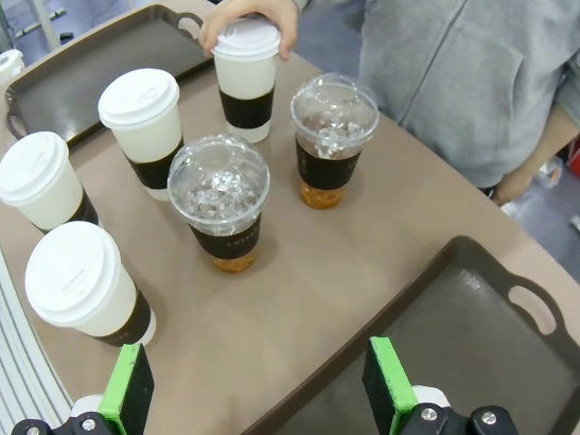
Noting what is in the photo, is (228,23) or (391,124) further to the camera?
(391,124)

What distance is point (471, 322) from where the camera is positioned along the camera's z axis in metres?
0.415

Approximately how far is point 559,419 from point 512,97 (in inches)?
16.97

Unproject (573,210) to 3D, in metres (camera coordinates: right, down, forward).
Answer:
(1.519, -0.051, 1.672)

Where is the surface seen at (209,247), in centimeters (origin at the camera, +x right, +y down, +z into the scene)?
(-8.1, 3.0, 37.9)

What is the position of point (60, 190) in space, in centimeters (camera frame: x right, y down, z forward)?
(-23.0, -2.9, 33.9)

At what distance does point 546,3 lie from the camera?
33.9 cm

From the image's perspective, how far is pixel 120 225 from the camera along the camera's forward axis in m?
0.474

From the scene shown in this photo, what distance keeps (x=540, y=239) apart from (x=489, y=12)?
1.536 meters

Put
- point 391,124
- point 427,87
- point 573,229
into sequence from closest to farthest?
point 427,87 → point 391,124 → point 573,229

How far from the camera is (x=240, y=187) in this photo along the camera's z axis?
12.26 inches

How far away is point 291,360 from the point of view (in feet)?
1.293

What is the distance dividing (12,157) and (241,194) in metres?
0.253

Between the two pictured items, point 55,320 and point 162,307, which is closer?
point 55,320

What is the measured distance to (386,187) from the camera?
51.7cm

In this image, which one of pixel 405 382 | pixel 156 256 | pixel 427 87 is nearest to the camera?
pixel 405 382

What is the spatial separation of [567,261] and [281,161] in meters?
1.690

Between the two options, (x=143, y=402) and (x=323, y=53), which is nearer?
(x=143, y=402)

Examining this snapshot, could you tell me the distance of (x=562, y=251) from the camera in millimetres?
1533

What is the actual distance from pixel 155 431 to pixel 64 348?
15.1 cm

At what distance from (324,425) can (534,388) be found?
0.869 feet

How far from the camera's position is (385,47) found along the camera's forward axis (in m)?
0.547

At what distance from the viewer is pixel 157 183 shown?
0.457 m
